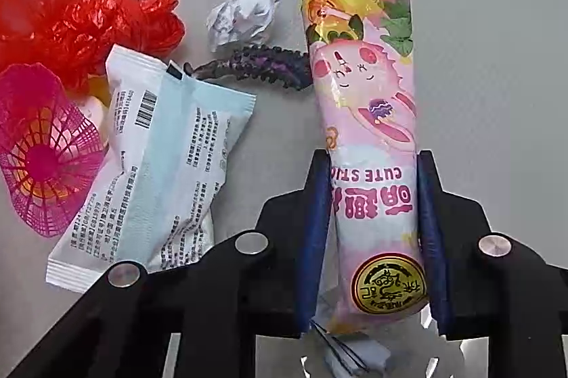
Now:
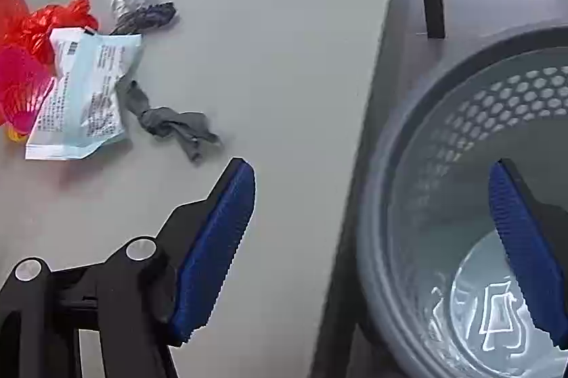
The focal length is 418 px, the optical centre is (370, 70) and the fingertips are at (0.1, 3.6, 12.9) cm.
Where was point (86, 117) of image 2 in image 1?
[159, 252]
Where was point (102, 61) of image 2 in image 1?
[195, 153]
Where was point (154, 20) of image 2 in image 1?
[279, 76]
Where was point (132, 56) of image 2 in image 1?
[237, 133]
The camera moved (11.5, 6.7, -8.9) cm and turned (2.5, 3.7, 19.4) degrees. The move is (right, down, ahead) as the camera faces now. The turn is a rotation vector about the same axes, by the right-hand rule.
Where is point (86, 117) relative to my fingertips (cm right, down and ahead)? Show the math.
Match in image 1: (159, 252)
Lens distortion: too large to triangulate
Depth by eye ≈ 21.0 cm
Right of the camera ≈ -17.3 cm
Down from the camera ≈ 2.9 cm
From the fingertips = (right, down, depth) - fingertips = (-17.3, 2.9, 21.0) - (0.1, 3.6, 12.9) = (-17.4, -0.7, 8.1) cm
If I closed now, would that point be between the fingertips? no
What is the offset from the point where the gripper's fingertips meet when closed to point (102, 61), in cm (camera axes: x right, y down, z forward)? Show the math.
Match in image 1: (195, 153)
Lens distortion: large, but it mostly cancels out here
Corrected for the turn = (195, 153) rotated by (-2.5, -3.7, -19.4) degrees = (203, 235)
Shift in y = 235 - 61 = 174 px
Pixels from centre = 235 - 70 = 165 px
Depth = (focal length * move down - pixels from centre * move ahead) / shift = (418 * 6.7 - 165 * (-8.9)) / 174 = (2800.6 - (-1468.5)) / 174 = 4269.1 / 174 = 24.5 cm
Right of the camera ≈ -18.5 cm
Down from the camera ≈ -0.6 cm
From the fingertips = (right, down, depth) - fingertips = (-18.5, -0.6, 24.5) - (0.1, 3.6, 12.9) = (-18.6, -4.2, 11.6) cm
If I closed now, would that point be between the fingertips? no
